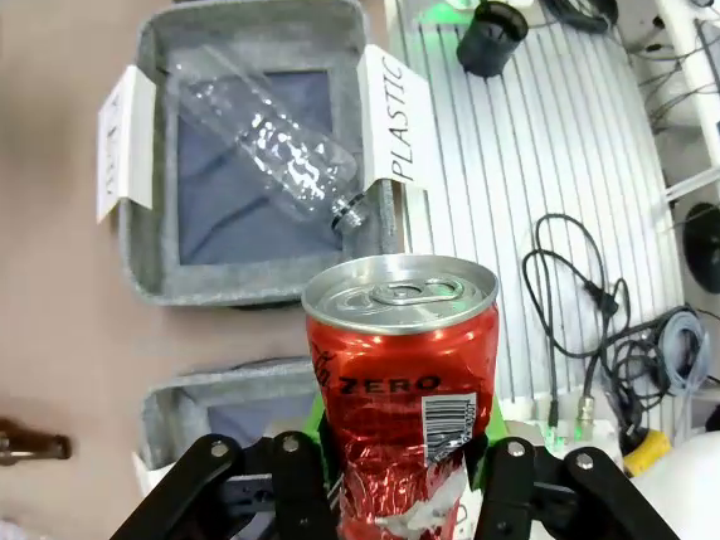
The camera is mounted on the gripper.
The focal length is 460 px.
Prompt: Is point (375, 473) or point (596, 426) the nearer one?
Response: point (375, 473)

Prompt: whats closer to the camera point (602, 403) or the red can near (404, 390)
Response: red can near (404, 390)

Prompt: Determine the distance from the red can near (404, 390) to point (602, 403). Use inches. Leave out the unit.
Response: 16.8

Prompt: For this image, determine the depth of point (356, 521). Use inches. Leave out the unit.
Response: 4.6

